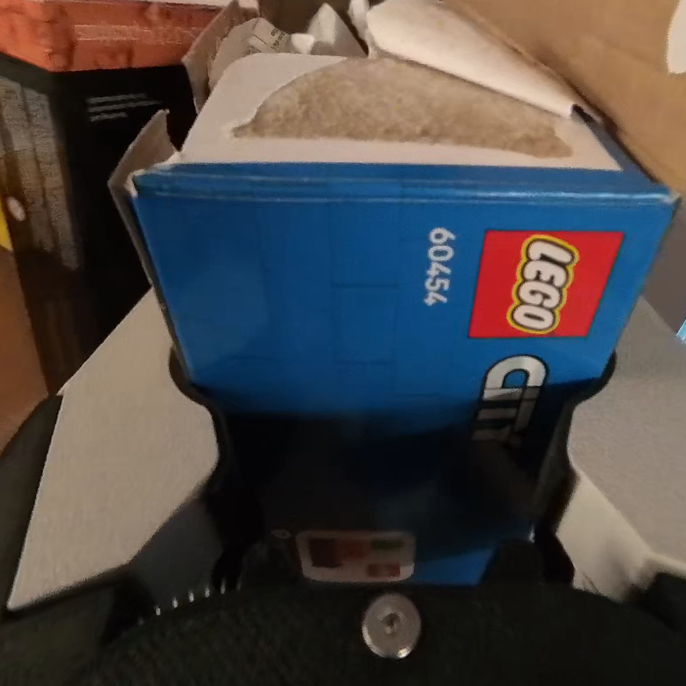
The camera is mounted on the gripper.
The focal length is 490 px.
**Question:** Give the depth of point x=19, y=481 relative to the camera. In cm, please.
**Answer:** It's 8 cm away.

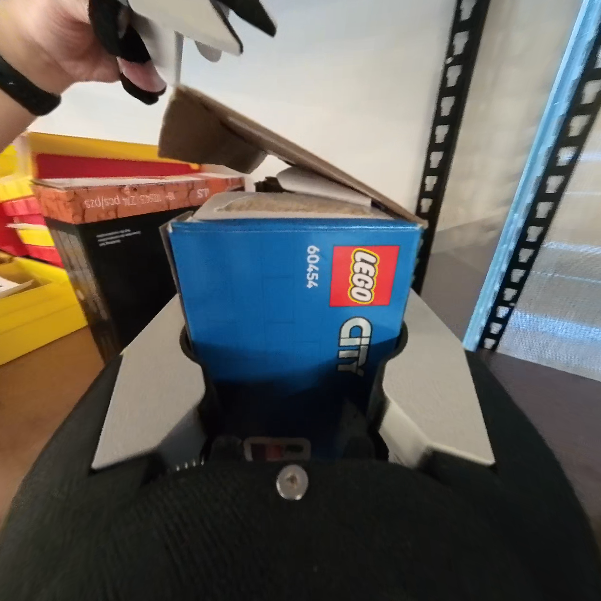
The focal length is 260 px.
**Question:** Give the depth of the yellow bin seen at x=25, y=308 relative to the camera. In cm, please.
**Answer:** It's 40 cm away.

